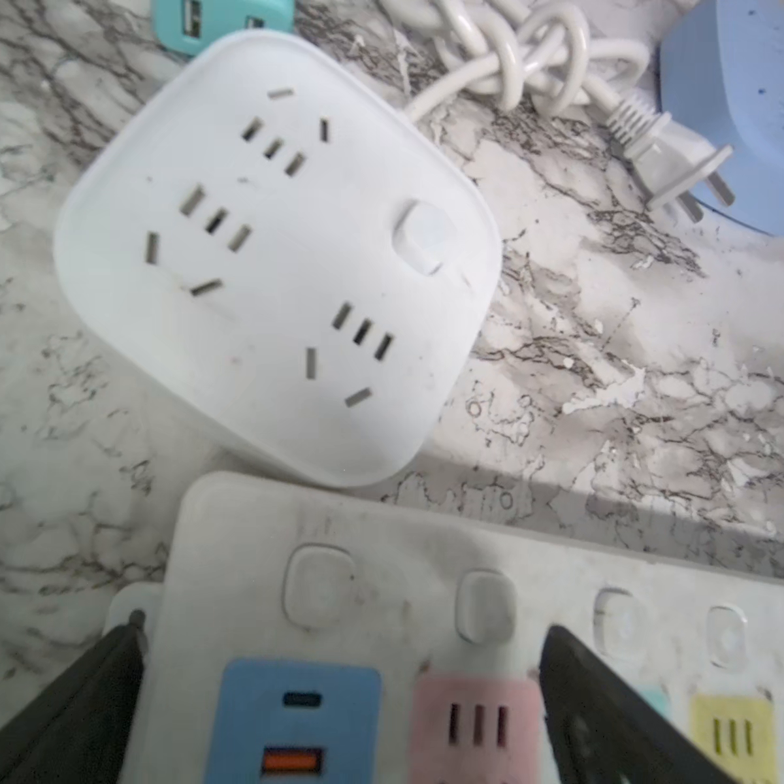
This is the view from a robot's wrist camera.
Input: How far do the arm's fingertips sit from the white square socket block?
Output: 0.080 meters
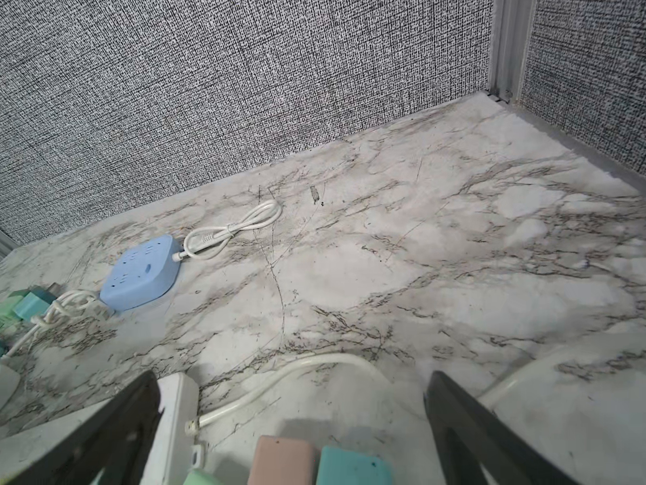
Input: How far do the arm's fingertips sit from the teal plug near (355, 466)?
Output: 0.105 meters
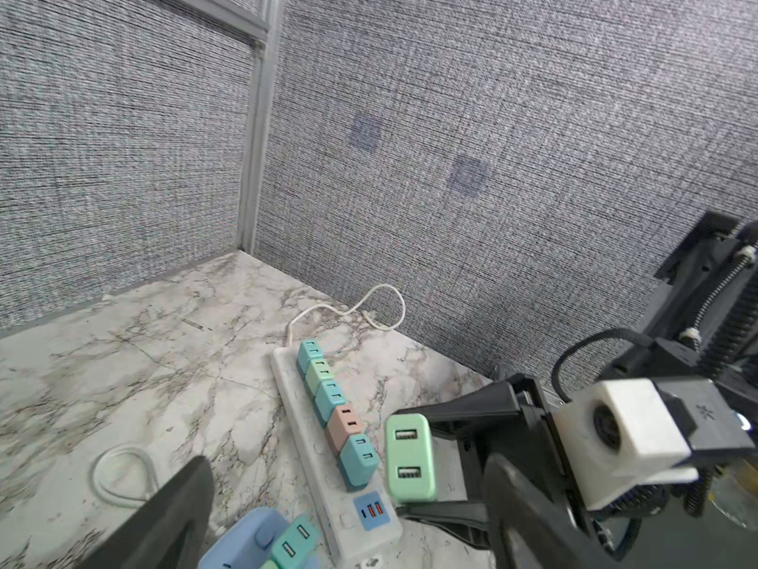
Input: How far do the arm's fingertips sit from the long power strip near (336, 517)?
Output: 0.301 meters
